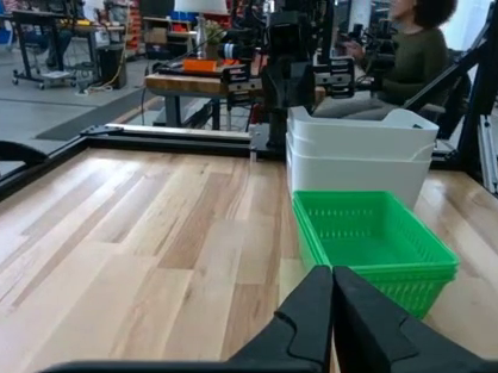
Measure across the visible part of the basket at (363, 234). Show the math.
True size ≈ 17.0 cm
Edges: (293, 205), (452, 277)
Size in pixels = √((452 - 293)² + (277 - 205)²) = 175 px
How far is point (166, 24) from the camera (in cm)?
458.5
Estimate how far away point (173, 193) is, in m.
0.585
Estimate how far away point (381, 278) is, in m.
0.310
